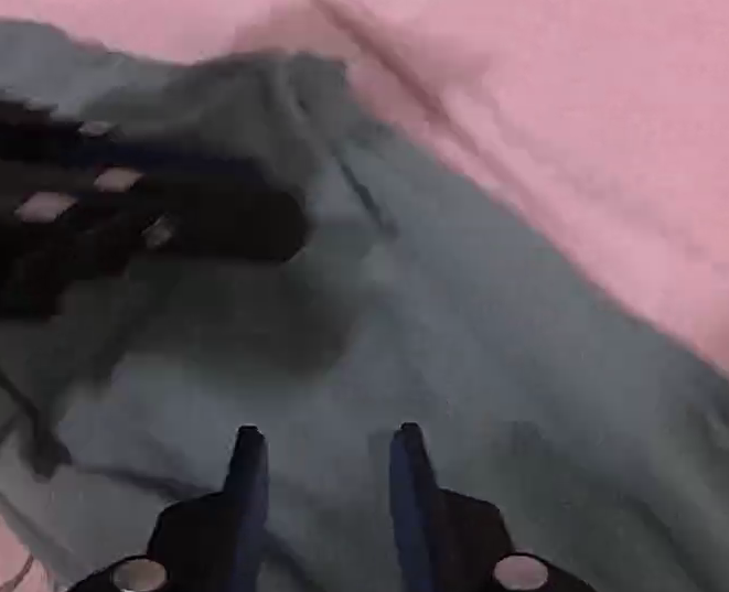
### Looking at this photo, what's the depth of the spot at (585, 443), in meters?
0.157 meters

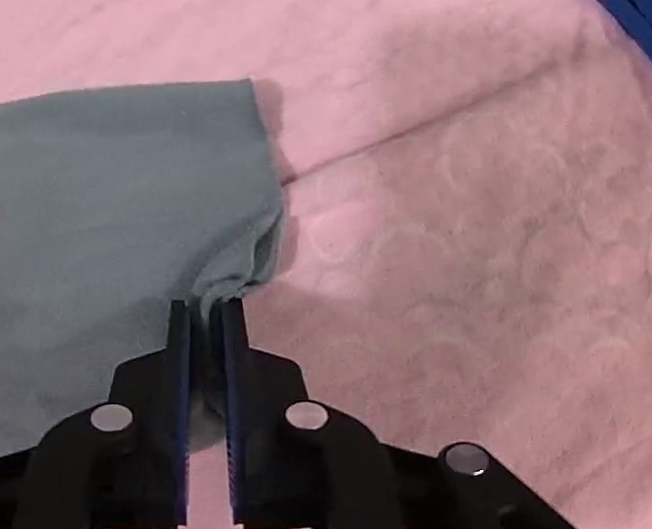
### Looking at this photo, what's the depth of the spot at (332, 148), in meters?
0.143 meters

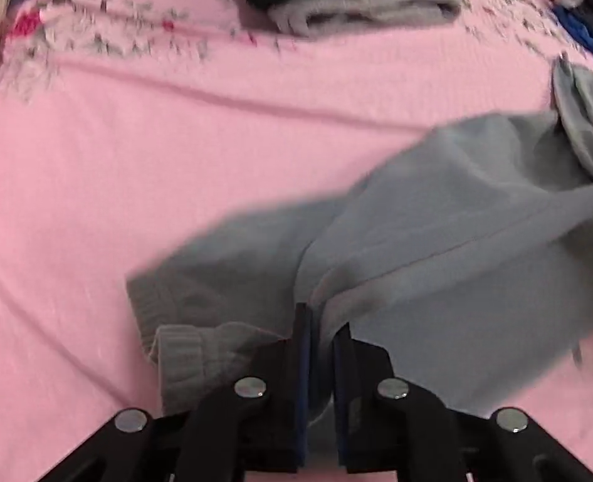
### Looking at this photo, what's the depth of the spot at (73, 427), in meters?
0.155 meters

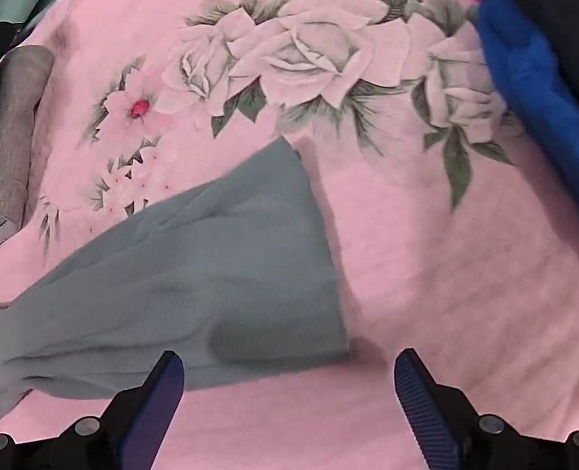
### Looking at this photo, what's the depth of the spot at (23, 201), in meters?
0.212 meters

